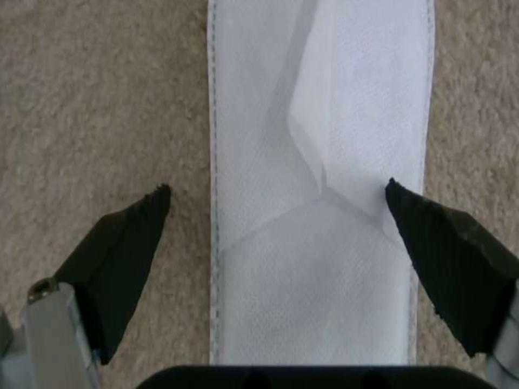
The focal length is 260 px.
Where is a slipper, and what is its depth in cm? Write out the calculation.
Pixel: (319, 189)
Endpoints: (211, 182), (423, 182)
Size in the image = 423 − 211 = 212 px
Real size ≈ 10.4 cm
Distance = focal length × real size / size in the image = 260 × 10.4 / 212 = 12.8 cm
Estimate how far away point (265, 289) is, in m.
0.122
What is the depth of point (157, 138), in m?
0.126
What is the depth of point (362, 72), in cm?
12.6
